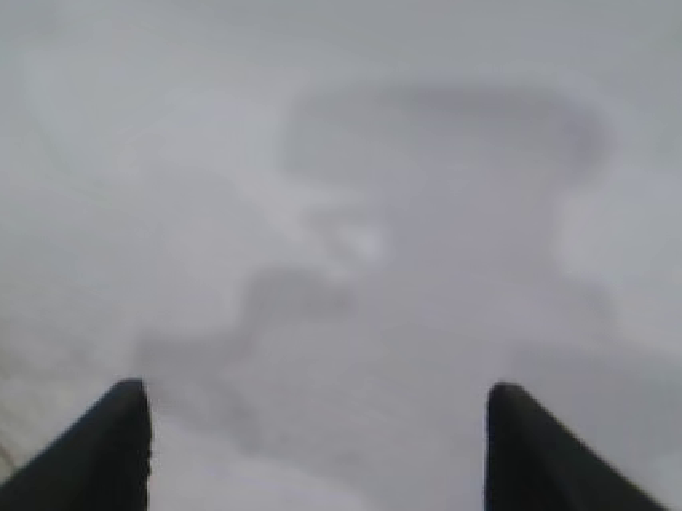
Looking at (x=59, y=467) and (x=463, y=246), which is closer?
(x=59, y=467)

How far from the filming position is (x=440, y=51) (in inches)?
9.31

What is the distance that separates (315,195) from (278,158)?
0.016m

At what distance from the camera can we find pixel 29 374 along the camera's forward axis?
0.804 feet

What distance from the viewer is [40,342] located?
9.66 inches

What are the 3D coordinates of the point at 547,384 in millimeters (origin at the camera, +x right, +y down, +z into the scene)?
(56, 35, 227)

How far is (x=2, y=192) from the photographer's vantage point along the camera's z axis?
25.1 centimetres

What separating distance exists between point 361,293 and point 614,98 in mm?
89

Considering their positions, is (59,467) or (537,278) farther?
(537,278)

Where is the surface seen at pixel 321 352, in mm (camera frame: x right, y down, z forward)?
(-5, 27, 233)

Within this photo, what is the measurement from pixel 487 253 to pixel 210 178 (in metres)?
0.084

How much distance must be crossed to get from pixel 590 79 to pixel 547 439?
15.3cm

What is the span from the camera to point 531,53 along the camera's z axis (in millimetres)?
233

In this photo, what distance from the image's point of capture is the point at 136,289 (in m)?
0.242

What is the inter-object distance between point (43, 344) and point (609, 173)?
171 mm

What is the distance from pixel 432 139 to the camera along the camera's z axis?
0.773 ft

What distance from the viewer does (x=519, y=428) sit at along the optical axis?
0.348 ft

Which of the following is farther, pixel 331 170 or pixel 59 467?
pixel 331 170

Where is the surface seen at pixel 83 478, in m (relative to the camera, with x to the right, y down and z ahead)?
(-0.029, 0.025, 0.092)

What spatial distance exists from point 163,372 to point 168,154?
0.213 feet

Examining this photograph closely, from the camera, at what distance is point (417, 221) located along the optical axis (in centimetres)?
23.4
